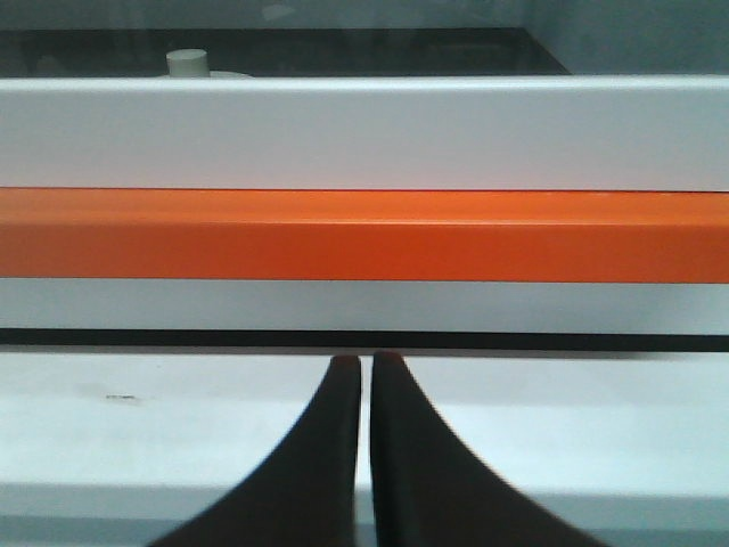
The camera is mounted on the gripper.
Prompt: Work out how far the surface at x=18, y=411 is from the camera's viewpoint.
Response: Roughly 0.215 meters

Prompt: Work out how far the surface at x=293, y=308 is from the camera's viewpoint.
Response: Roughly 0.234 meters

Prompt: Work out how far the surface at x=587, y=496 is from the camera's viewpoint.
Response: Roughly 0.188 meters

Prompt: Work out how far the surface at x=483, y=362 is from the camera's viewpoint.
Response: Roughly 0.238 meters

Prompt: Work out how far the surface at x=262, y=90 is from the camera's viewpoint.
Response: Roughly 0.188 meters

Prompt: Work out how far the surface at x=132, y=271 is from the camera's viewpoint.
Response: Roughly 0.204 meters

